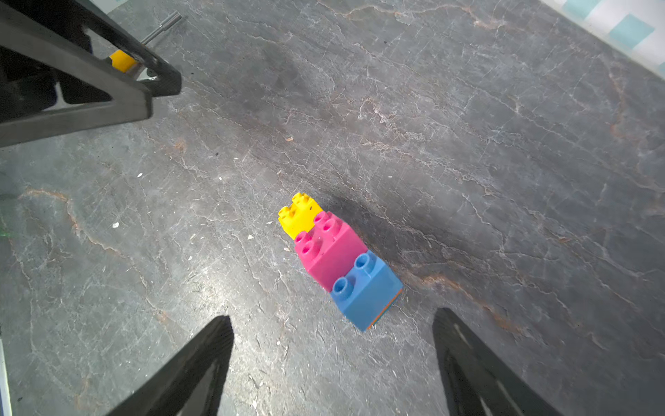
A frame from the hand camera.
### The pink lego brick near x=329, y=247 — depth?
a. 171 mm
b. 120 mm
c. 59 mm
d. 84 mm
b

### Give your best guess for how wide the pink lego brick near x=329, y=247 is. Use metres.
0.031 m.

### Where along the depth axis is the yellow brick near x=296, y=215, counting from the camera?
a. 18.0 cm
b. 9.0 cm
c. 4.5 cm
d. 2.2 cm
a

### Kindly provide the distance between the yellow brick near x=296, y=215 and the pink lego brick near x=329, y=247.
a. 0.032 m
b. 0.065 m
b

